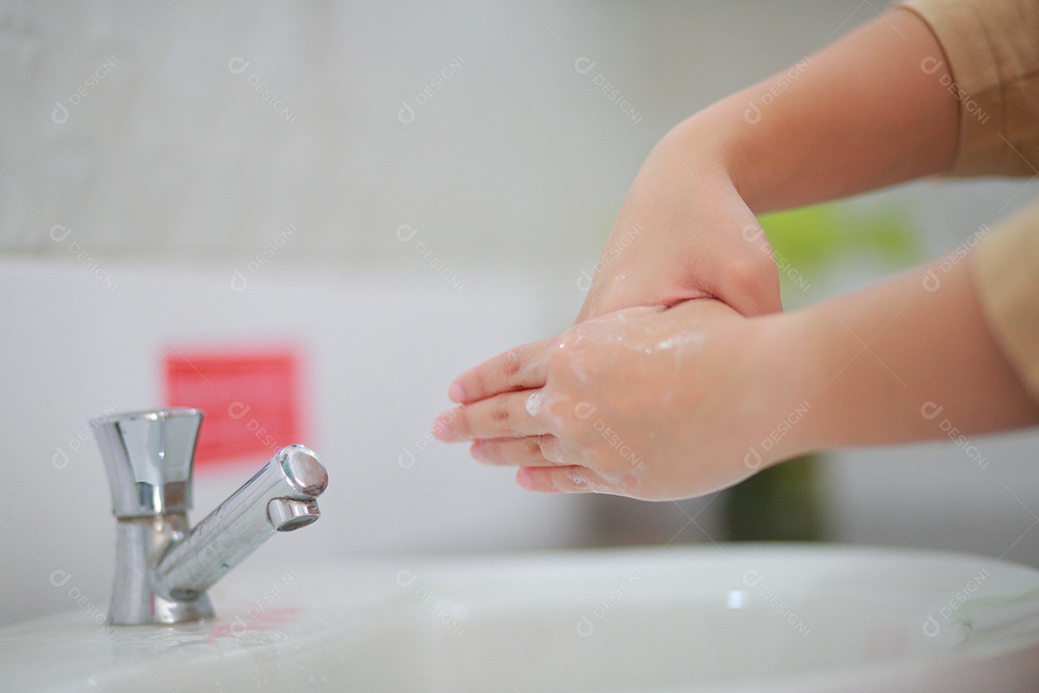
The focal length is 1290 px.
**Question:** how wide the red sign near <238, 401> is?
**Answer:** Approx. 10.0 cm.

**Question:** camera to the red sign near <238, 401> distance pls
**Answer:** Approx. 89.7 cm.

